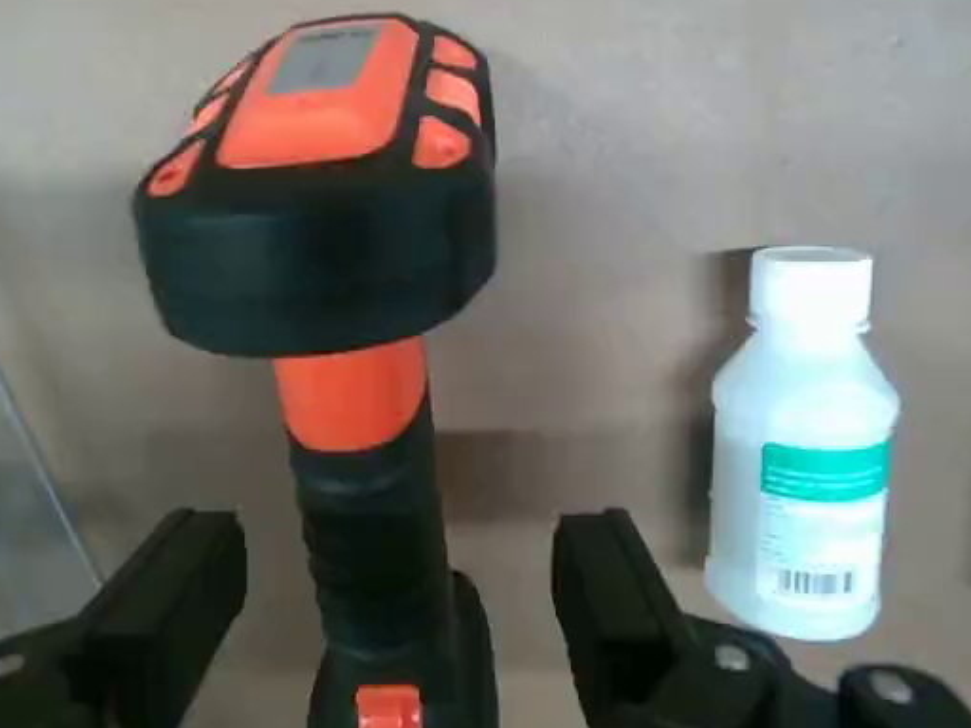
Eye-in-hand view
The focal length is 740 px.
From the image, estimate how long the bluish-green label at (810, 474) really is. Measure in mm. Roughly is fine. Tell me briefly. End to end, the bluish-green label at (810, 474) spans about 31 mm.
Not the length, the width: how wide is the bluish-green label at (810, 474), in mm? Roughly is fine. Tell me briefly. The bluish-green label at (810, 474) has a width of 14 mm.
